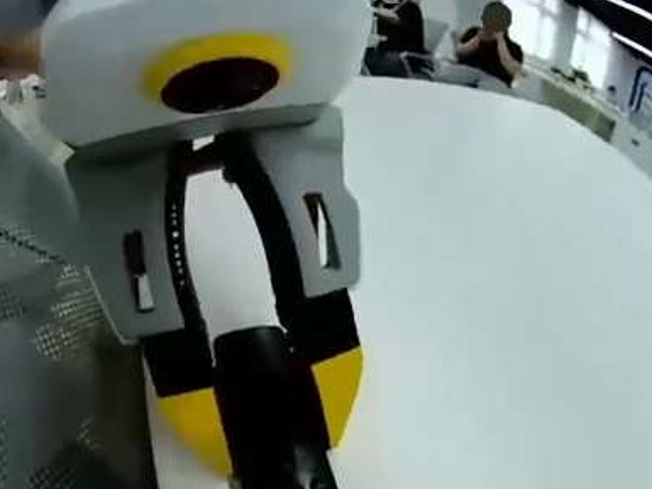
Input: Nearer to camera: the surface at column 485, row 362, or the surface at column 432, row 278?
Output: The surface at column 485, row 362.
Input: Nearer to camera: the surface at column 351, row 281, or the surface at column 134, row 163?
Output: The surface at column 134, row 163.
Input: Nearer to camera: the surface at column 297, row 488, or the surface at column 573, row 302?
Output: The surface at column 297, row 488.
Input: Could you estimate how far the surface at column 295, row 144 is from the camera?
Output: 0.120 metres.
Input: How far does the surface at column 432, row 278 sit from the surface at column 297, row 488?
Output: 0.168 metres.
